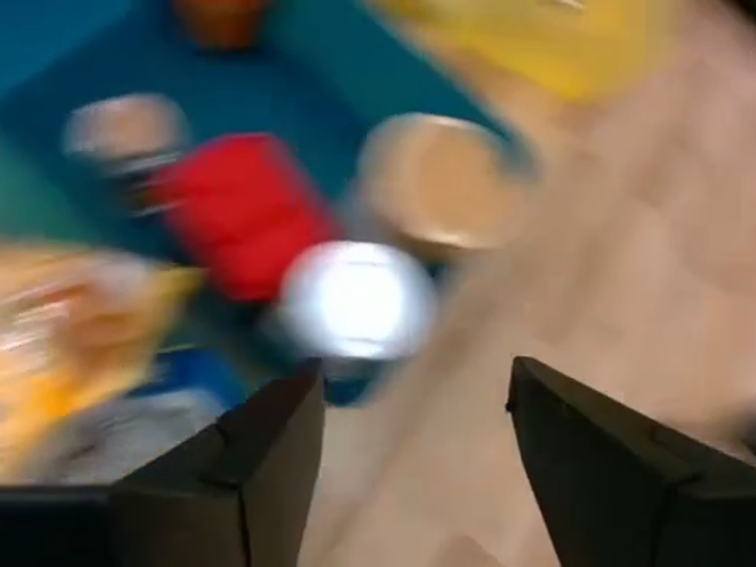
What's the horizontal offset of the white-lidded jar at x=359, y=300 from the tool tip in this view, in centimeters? Maybe 1.6 centimeters left.
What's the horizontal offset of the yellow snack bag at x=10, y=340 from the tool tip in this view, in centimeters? Maybe 12.6 centimeters left.
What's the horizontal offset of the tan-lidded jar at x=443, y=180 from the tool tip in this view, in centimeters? Maybe 1.7 centimeters right.
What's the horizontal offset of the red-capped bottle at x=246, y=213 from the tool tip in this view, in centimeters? Maybe 6.3 centimeters left.
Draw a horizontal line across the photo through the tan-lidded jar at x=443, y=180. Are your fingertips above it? No.
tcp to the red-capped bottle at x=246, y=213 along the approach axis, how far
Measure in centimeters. It's 10.7 centimeters.
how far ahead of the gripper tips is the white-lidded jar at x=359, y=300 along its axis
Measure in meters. Something like 0.077 meters.
